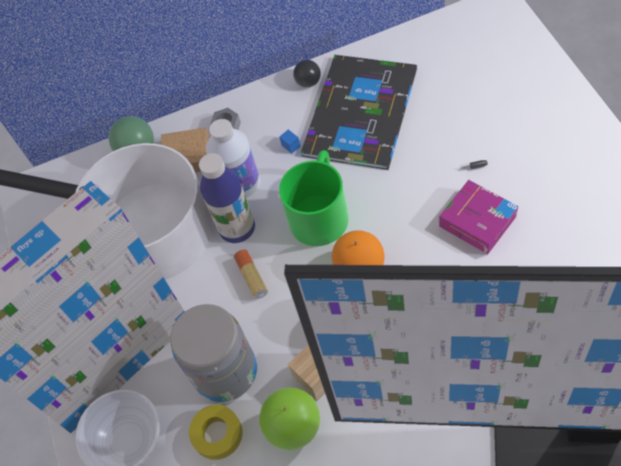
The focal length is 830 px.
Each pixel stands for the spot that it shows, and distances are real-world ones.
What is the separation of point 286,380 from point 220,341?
13.3cm

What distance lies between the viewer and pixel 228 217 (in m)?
1.093

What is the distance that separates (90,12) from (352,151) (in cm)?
53.8

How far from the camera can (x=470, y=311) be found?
64.5 centimetres

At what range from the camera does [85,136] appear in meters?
1.619

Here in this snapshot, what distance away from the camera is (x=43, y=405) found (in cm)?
96.1

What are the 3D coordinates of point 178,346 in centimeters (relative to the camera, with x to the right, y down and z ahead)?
(-15.1, 13.1, 95.1)

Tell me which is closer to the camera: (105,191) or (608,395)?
(608,395)

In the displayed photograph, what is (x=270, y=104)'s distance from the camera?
127.1 centimetres

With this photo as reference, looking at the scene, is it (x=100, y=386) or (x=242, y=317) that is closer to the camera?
(x=100, y=386)

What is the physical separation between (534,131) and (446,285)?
25.16 inches

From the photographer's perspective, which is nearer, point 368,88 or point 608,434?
point 608,434

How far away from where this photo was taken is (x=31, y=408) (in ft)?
5.674

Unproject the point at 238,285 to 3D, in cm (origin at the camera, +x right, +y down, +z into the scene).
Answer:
(-9.7, 7.1, 111.8)

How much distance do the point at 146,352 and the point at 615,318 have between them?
2.041 feet

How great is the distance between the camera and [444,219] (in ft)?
3.596

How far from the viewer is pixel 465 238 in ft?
3.604

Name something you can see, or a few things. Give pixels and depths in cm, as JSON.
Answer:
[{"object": "box", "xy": [80, 307], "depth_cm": 90.2}, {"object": "bowl", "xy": [118, 429], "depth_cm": 103.2}, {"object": "block", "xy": [289, 141], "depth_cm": 120.1}]
